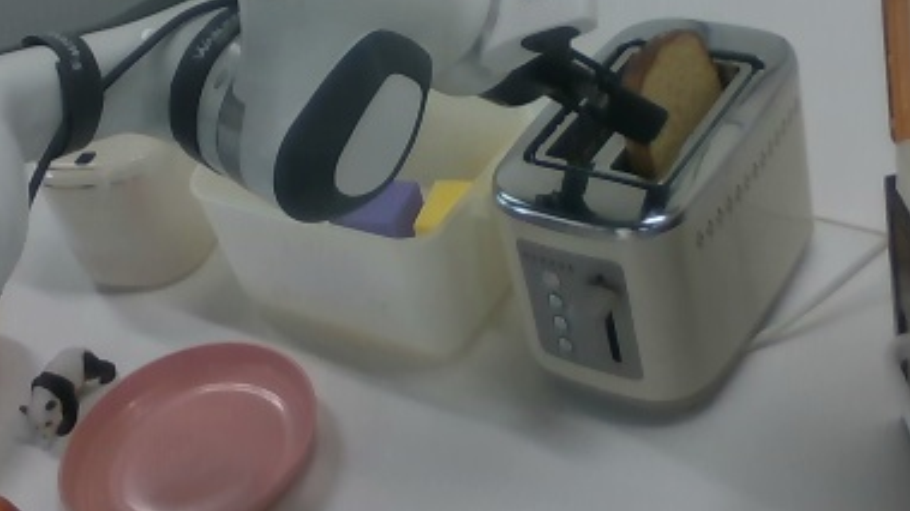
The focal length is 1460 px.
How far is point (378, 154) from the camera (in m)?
0.766
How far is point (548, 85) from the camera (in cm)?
88.8
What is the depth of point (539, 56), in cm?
86.7
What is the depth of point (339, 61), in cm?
74.2
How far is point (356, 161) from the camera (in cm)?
75.6
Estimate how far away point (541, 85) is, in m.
0.884
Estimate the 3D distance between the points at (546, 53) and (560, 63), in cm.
1.8
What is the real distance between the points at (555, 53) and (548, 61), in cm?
0.7
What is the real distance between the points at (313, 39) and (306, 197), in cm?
8.5
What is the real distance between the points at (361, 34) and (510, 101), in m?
0.173
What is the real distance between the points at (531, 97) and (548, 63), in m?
0.026
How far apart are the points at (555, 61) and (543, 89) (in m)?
0.020
